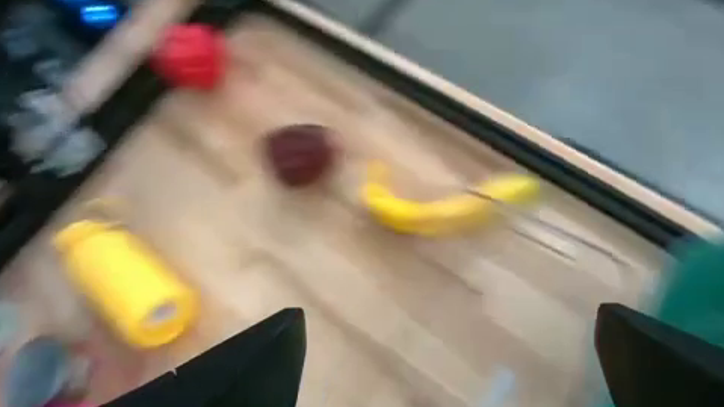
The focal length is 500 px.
Question: Looking through the back of a transparency of this image, is the banana on the left or right of the dark plum?
Answer: Left.

Question: Passing an item from the spot of the dark plum to the spot of the banana, which image direction does it move: left or right?
Answer: Right.

